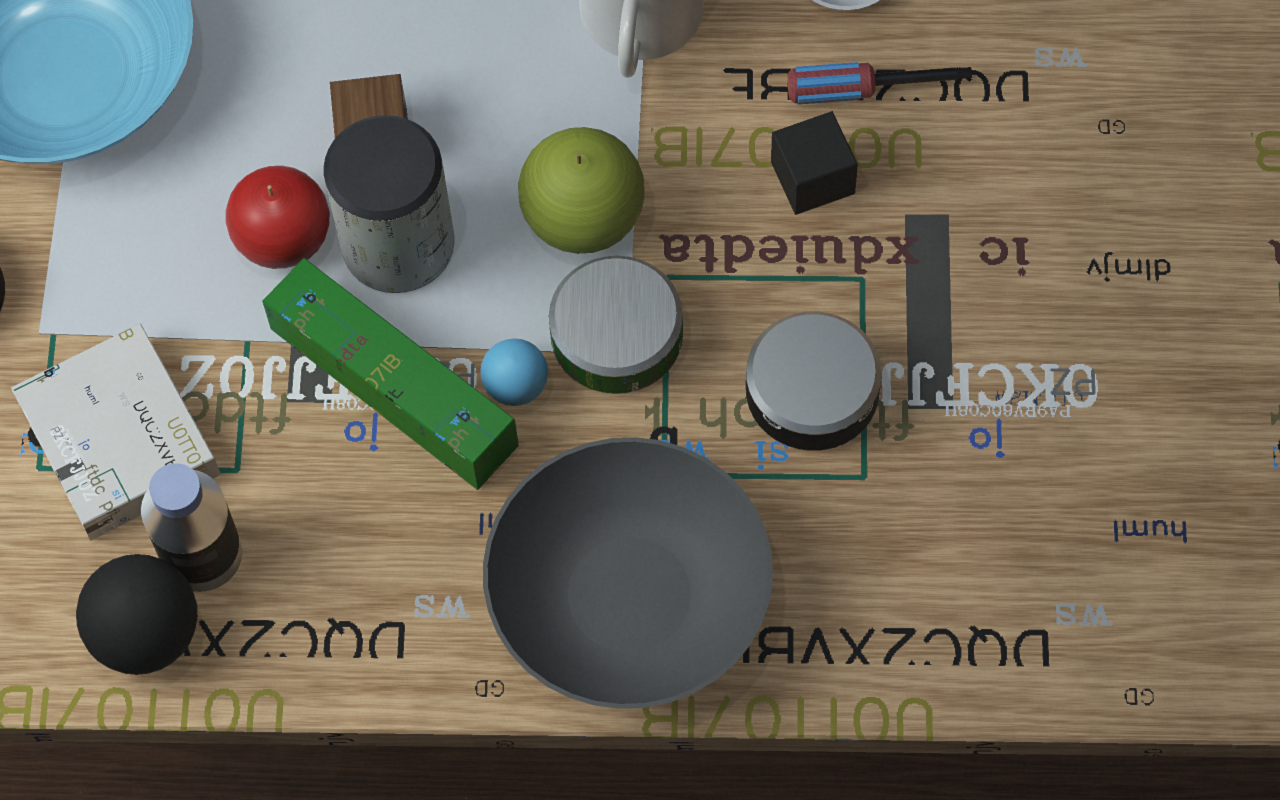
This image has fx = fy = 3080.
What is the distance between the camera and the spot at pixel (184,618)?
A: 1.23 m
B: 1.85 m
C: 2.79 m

B

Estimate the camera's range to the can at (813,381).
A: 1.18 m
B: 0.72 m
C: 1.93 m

C

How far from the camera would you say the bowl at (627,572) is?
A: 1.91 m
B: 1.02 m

A

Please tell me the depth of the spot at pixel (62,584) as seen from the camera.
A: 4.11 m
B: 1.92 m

B

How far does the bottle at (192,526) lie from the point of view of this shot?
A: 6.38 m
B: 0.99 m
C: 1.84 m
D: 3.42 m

C

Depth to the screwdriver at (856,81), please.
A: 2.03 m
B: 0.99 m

A

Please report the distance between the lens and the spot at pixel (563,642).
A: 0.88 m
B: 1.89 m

B

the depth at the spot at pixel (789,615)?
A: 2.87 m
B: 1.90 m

B

